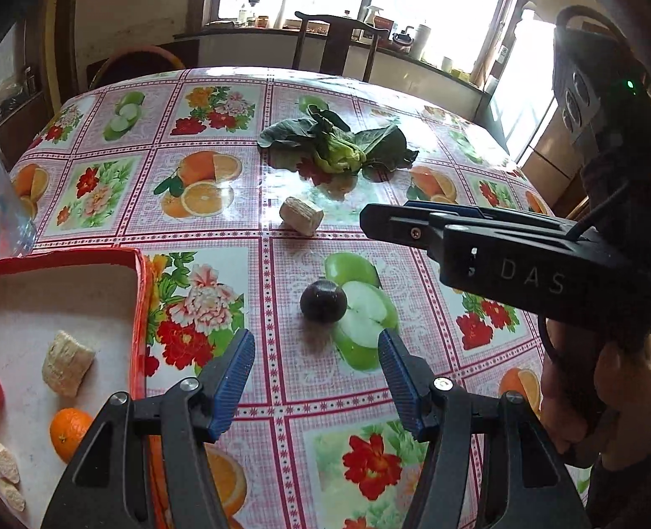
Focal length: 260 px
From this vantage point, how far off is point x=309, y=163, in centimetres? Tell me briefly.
The distance from the camera to point x=309, y=163 is 24.6 centimetres.
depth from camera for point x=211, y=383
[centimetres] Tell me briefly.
From where the picture was taken, point x=211, y=383 is about 7.4 centimetres away.
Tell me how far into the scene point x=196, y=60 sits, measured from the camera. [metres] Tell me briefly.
The camera sees point x=196, y=60 at a depth of 0.944 metres.
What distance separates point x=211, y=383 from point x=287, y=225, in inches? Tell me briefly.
The estimated distance from point x=287, y=225 to point x=211, y=383 is 5.6 inches.
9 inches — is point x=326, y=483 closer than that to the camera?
yes
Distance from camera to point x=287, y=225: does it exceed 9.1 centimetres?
yes
